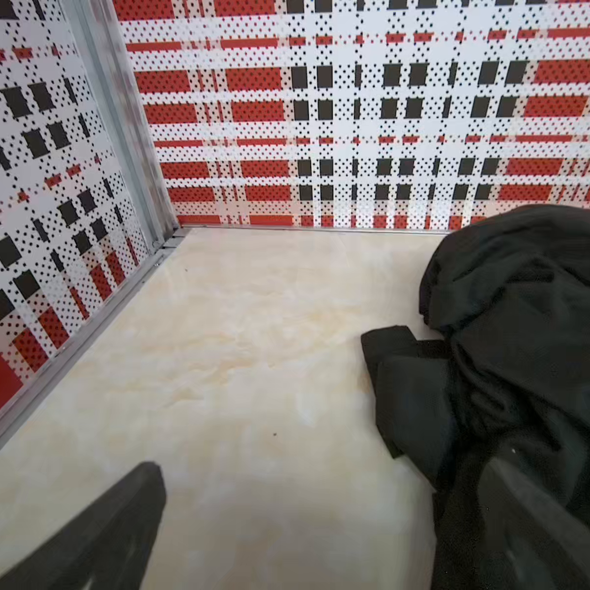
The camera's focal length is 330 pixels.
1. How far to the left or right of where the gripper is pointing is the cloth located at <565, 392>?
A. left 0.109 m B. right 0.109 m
B
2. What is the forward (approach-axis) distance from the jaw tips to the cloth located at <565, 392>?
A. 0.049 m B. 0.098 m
A
